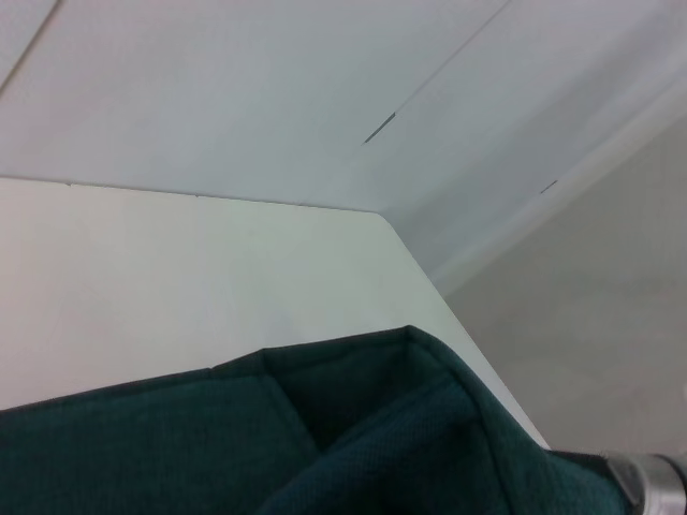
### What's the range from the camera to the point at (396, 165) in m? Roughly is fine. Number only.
0.79

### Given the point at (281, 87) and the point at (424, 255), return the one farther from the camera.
point at (424, 255)

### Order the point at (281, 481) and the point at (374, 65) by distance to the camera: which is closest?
point at (281, 481)

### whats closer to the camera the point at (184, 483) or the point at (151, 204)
point at (184, 483)

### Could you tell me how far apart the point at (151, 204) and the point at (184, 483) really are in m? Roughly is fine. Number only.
0.24

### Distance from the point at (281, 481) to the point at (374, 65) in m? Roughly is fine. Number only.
0.35

